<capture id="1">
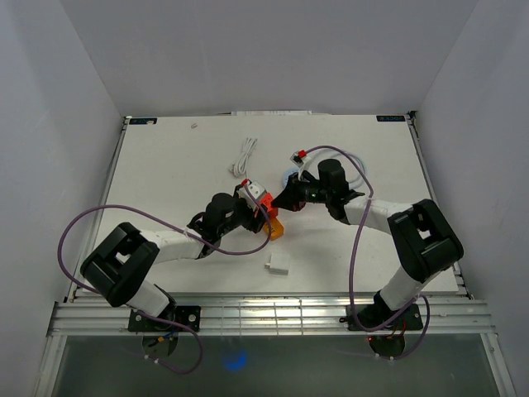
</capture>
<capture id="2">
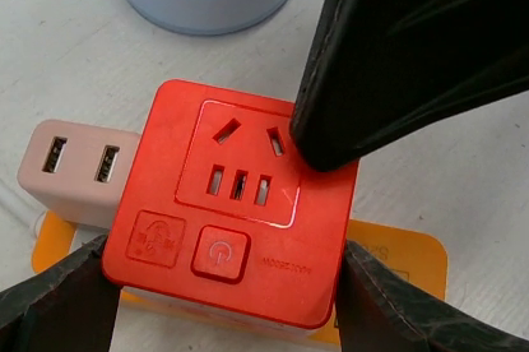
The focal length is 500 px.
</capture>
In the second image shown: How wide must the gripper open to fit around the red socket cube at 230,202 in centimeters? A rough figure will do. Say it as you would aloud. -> Six centimetres
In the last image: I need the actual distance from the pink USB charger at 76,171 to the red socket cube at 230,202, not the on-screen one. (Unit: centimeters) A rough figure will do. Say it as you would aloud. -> Six centimetres
